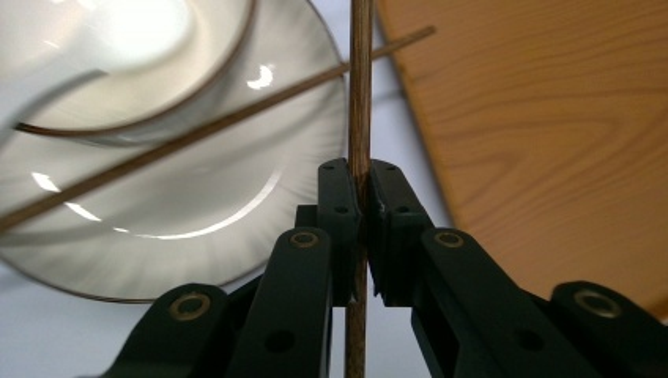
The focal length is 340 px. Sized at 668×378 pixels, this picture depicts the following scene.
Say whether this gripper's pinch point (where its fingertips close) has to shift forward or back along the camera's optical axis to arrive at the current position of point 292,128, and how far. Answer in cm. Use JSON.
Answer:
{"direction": "forward", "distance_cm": 7.2}

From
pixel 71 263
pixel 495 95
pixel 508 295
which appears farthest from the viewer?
pixel 495 95

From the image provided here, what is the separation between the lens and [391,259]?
0.08 meters

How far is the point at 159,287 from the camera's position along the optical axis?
153 millimetres

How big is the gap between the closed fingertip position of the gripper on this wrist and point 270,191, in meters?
0.08

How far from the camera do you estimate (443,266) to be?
0.07m

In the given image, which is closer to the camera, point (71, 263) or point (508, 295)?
point (508, 295)

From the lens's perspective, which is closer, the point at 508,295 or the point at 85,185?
the point at 508,295

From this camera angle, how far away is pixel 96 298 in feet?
0.47

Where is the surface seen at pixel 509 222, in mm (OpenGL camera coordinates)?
(107, -20, -208)

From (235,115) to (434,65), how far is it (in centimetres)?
12.2

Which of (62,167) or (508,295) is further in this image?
(62,167)

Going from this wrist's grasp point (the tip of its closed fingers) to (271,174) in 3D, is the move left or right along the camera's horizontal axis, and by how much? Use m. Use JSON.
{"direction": "left", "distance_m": 0.043}

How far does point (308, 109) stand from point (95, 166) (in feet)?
0.36

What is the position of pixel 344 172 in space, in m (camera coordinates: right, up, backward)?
(0.003, 0.005, -0.101)

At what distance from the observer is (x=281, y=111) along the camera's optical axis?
186mm

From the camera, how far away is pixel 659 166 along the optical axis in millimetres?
231

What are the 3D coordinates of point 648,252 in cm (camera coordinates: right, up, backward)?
(20.6, -4.2, -22.3)

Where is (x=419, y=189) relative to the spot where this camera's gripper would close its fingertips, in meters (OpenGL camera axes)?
(0.042, 0.007, -0.091)

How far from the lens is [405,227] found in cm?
7.8

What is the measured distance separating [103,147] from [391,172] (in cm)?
14.8

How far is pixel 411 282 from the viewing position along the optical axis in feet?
0.27

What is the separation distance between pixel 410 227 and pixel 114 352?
172 millimetres

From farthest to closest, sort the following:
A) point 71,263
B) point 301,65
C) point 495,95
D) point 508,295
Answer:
point 495,95 → point 301,65 → point 71,263 → point 508,295

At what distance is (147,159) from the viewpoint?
0.562 feet

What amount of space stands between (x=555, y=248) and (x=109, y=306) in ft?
0.84
